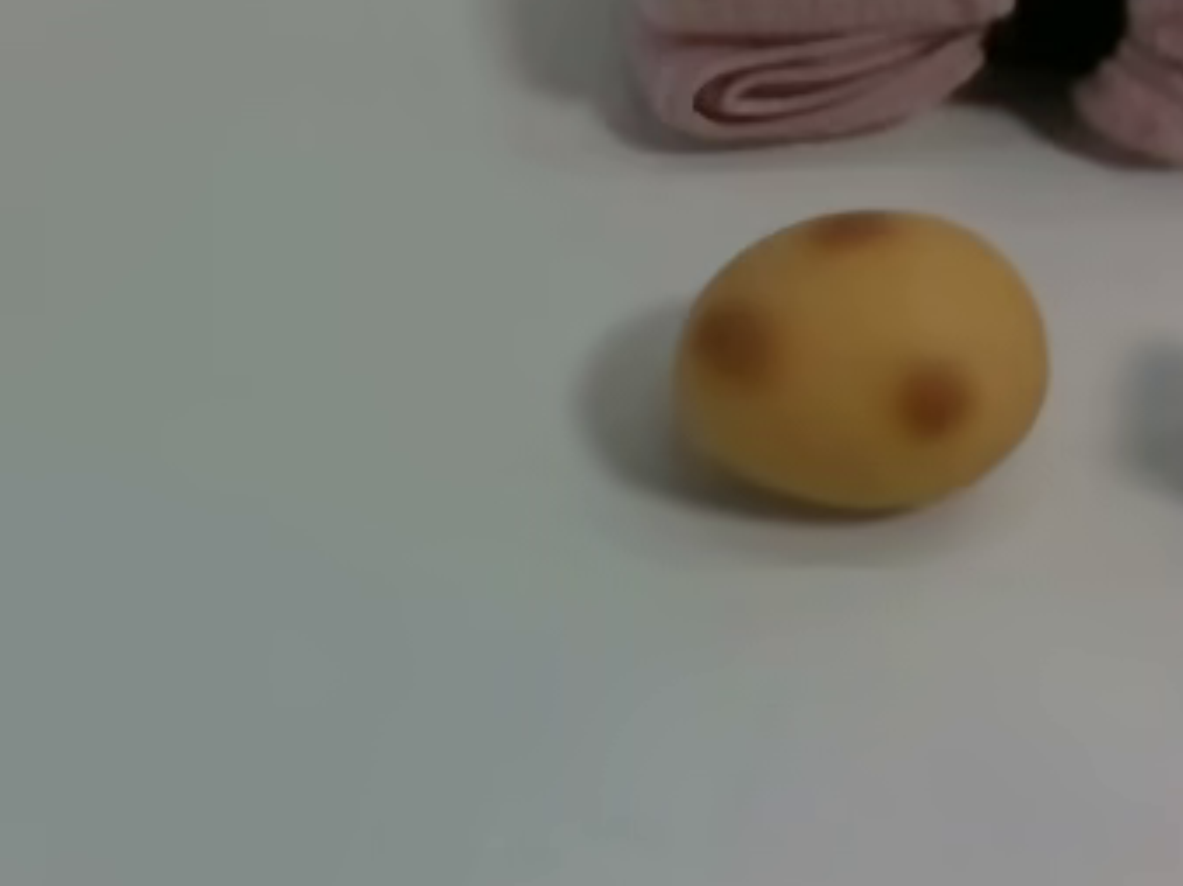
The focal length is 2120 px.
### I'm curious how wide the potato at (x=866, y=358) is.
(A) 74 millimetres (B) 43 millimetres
(A)

